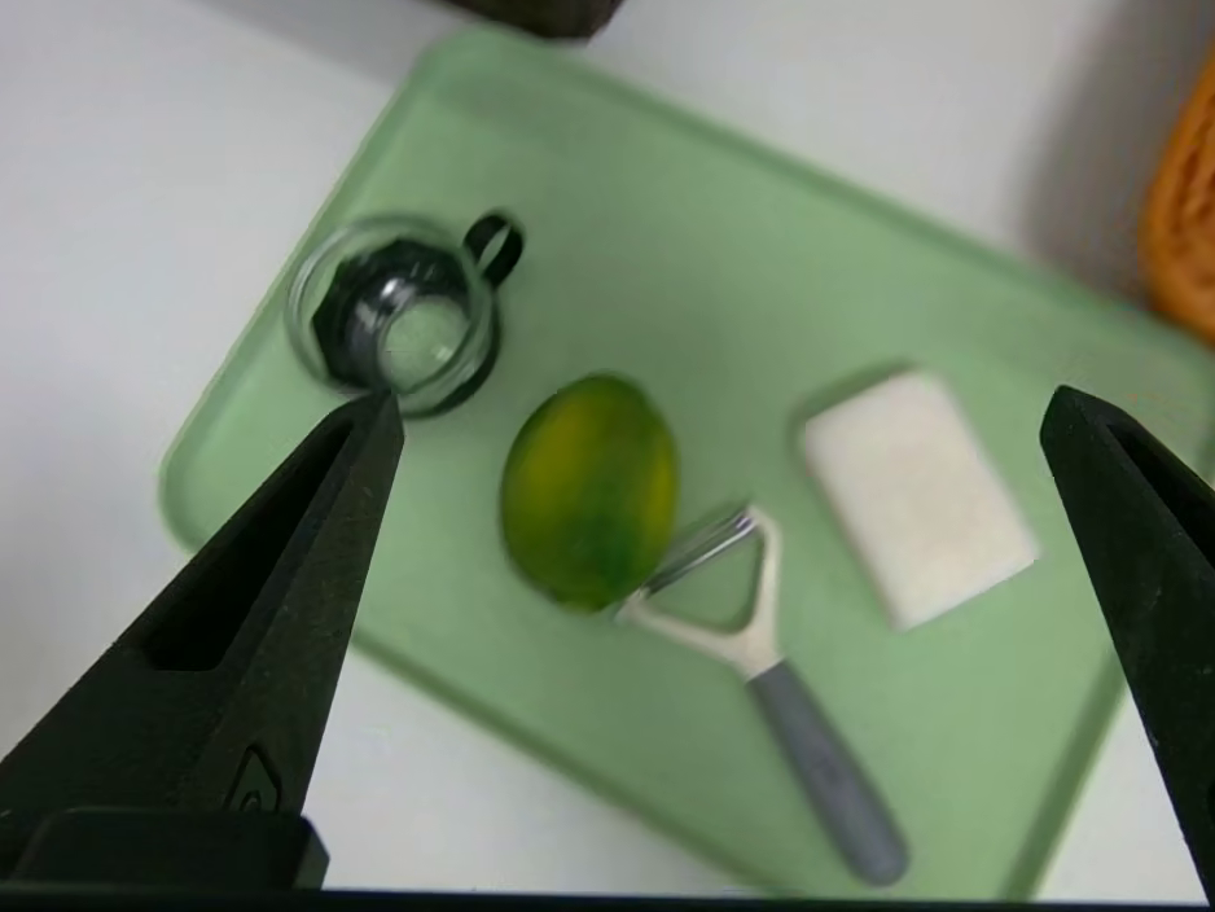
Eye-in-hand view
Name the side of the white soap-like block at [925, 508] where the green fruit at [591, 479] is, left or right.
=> left
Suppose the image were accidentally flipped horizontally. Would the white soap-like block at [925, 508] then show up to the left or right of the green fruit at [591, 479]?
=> left
